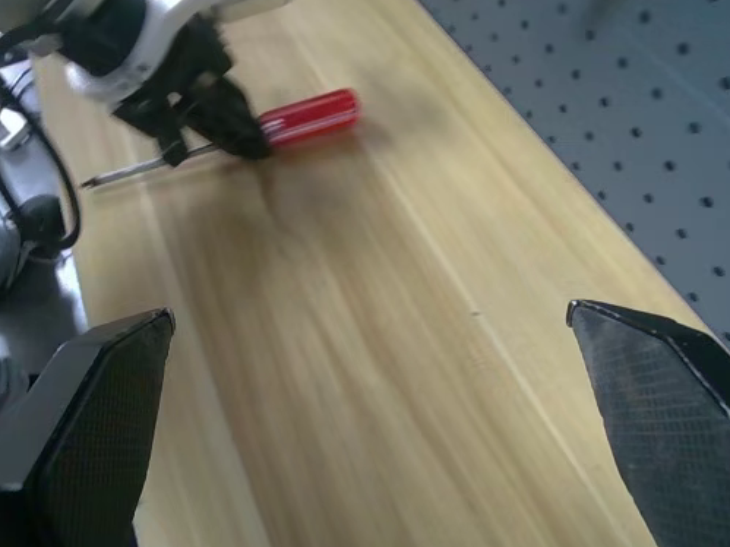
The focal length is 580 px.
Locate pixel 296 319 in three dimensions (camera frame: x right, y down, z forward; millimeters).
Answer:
(-34, 23, 285)

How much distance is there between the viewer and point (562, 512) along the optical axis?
0.794 ft

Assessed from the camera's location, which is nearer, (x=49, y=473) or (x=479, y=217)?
(x=49, y=473)

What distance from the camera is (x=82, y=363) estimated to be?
0.241 feet

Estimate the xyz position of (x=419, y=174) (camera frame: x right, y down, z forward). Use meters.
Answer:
(0.031, -0.058, 0.342)

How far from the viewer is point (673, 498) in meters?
0.078

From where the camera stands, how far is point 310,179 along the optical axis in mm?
338

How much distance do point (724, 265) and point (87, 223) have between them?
1.080 feet

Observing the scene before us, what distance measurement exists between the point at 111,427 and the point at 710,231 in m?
0.282

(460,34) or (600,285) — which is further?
(460,34)

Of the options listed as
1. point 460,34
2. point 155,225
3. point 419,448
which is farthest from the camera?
point 460,34

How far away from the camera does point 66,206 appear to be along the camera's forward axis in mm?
323

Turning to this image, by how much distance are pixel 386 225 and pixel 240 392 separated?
120 mm

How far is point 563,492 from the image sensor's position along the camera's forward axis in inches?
9.70

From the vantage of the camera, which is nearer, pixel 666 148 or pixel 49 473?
pixel 49 473

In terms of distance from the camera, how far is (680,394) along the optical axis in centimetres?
7.6

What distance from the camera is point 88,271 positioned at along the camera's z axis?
301mm

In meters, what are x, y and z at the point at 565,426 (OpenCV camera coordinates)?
(0.088, 0.068, 0.262)

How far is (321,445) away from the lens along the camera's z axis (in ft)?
0.824

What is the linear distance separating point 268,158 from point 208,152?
3.9 cm

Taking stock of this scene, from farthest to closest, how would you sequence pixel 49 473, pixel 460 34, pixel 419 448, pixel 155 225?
pixel 460 34
pixel 155 225
pixel 419 448
pixel 49 473

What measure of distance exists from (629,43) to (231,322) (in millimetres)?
231

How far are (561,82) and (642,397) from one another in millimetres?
284
